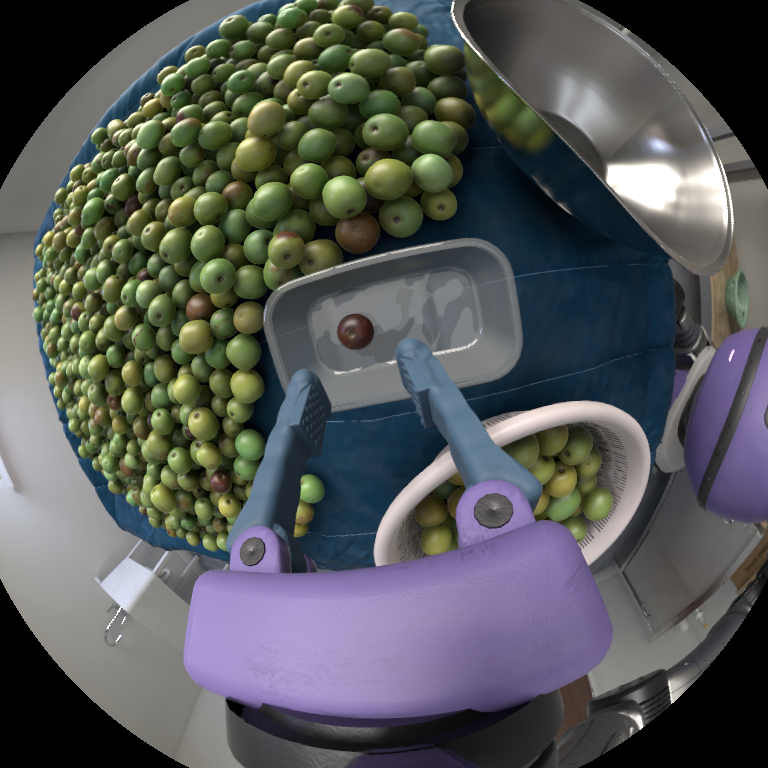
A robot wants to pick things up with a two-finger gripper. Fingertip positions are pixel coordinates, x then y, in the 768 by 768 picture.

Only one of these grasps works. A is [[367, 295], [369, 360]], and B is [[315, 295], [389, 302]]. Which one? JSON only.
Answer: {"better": "A", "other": "slips"}

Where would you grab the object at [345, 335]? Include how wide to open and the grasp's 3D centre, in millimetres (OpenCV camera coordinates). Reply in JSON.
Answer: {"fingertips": [[341, 303], [376, 353]], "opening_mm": 49, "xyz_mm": [-20, -44, 203]}

